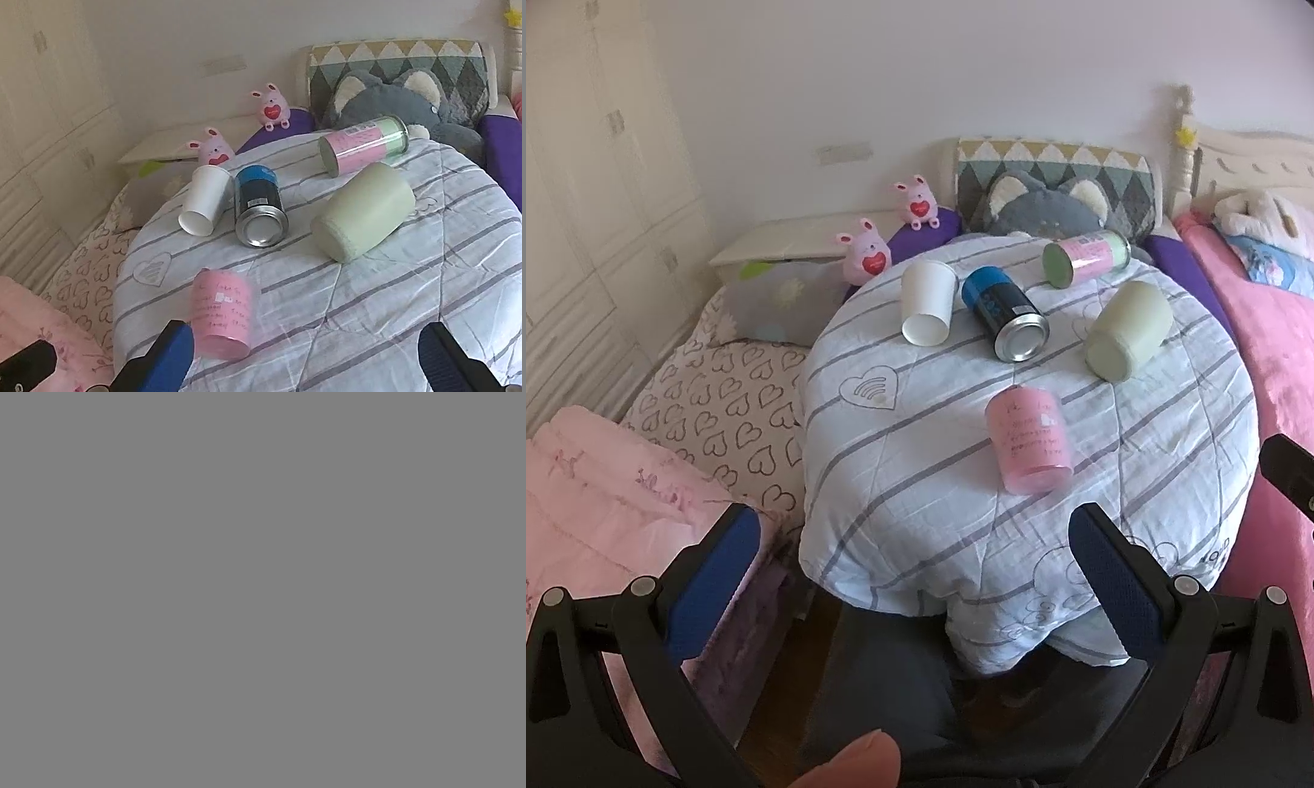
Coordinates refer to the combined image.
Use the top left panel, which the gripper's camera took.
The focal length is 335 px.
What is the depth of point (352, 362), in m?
0.266
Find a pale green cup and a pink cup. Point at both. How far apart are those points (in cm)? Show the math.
Pale green cup: pixel (365, 211), depth ~ 33.9 cm
Pink cup: pixel (224, 313), depth ~ 27.7 cm
Offset in the image plane ~ 16.0 cm
Depth offset = 33.9 - 27.7 = 6.2 cm
Distance = sqrt(offset in the image plane**2 + depth offset**2) = sqrt(16.0**2 + 6.2**2) = 17.2 cm
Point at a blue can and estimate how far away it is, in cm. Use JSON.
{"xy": [259, 214], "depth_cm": 38.2}
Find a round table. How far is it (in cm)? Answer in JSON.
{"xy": [418, 290], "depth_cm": 31.0}
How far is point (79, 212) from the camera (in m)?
1.716
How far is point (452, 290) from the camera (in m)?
0.300
